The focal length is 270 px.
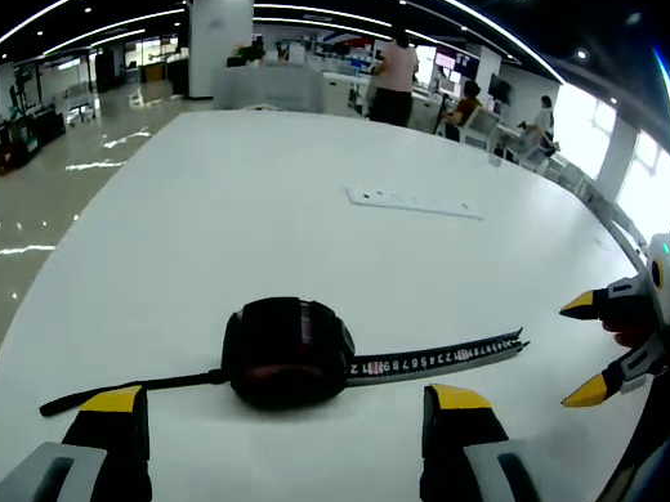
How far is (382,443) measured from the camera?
0.17m

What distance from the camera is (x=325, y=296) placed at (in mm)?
273

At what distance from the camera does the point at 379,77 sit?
2589mm

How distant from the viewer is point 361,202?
42.9 centimetres

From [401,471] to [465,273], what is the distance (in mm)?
271

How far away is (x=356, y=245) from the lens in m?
0.35

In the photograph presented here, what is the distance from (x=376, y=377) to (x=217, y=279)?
0.18m

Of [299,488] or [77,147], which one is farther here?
[77,147]

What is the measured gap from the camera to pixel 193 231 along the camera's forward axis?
0.31m

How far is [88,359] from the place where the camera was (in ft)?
0.50

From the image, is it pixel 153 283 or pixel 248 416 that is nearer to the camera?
pixel 248 416

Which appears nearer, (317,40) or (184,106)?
(184,106)

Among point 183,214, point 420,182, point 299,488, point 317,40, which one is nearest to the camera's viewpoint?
point 299,488

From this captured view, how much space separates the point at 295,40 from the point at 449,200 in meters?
6.27

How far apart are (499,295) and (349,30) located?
6.62 m

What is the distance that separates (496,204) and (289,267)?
56.0 cm

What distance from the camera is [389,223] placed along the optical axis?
0.40 meters

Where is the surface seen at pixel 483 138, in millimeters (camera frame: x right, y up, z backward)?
(1756, 1283, -2617)

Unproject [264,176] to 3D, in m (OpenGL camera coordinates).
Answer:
(-0.117, 0.126, -0.439)

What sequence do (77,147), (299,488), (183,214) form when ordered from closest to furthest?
(299,488) → (183,214) → (77,147)

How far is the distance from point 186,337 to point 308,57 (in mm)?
6279

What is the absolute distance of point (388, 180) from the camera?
520mm

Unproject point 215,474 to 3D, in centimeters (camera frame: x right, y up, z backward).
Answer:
(-7.6, -15.6, -12.8)
